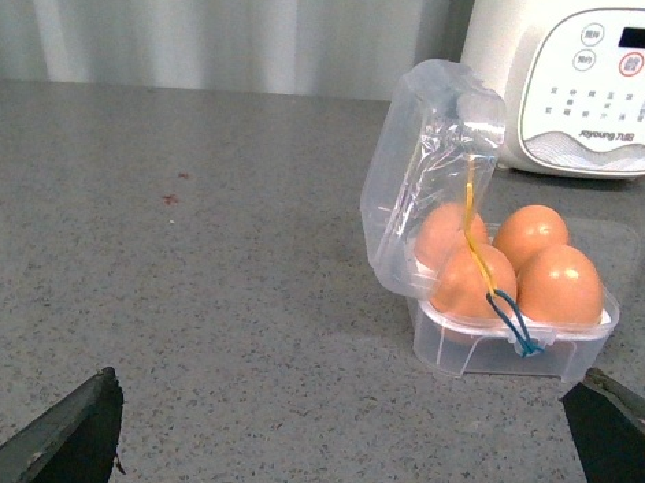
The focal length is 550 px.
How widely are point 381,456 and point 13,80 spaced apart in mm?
752

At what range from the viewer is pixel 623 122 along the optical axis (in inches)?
18.90

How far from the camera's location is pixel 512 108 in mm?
489

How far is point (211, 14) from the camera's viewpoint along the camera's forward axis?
0.684m

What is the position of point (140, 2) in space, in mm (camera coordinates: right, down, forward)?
(-224, -294, 675)

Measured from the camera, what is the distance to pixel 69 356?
0.267 meters

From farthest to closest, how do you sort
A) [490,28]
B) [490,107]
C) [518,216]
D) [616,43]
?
[490,28]
[616,43]
[518,216]
[490,107]

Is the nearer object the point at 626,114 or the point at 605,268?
the point at 605,268

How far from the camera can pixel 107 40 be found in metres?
0.693

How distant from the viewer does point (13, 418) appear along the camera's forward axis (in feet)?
0.753

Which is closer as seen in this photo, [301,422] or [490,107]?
[490,107]

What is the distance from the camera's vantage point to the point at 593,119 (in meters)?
0.480

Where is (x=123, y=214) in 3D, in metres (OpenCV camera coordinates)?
(-0.150, -0.021, 0.408)

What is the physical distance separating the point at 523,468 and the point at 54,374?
0.219 metres

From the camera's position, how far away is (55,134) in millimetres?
556

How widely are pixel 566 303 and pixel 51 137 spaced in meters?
0.501

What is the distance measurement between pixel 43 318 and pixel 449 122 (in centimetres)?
23.5

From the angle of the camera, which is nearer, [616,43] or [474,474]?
[474,474]

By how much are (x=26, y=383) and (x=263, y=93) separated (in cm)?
56.2

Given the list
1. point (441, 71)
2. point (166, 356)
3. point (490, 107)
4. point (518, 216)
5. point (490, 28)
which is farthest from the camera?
point (490, 28)

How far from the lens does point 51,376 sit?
9.99 inches

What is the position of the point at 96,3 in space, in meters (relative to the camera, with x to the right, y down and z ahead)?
(-0.278, -0.293, 0.673)

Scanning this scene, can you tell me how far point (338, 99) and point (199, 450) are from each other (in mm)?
582
